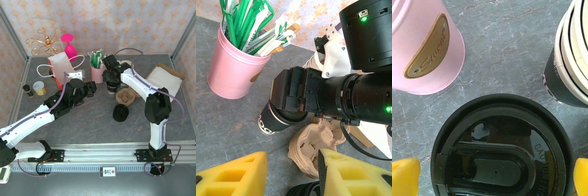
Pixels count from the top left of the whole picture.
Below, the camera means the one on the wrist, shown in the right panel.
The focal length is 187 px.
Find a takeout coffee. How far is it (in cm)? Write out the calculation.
Location: (500, 156)
Endpoints: (431, 153), (572, 153)
Span in the image = 572 - 431 = 141 px
Real span ≈ 8.4 cm
Distance = focal length × real span / span in the image = 187 × 8.4 / 141 = 11.1 cm
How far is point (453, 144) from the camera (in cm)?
10.9
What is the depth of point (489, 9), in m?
0.239
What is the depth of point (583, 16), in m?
0.084
